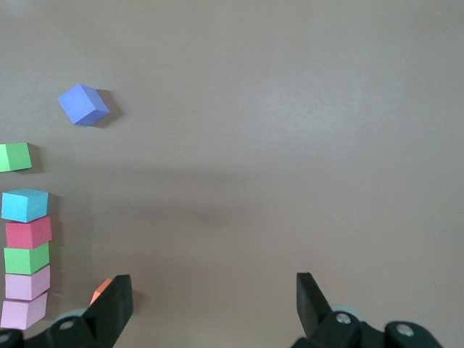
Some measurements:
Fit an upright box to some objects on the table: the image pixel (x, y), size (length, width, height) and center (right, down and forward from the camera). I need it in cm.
blue cube: [83, 104]; [7.2, 6.9, 6.4]; [-31.0, -14.6, 60.5] cm

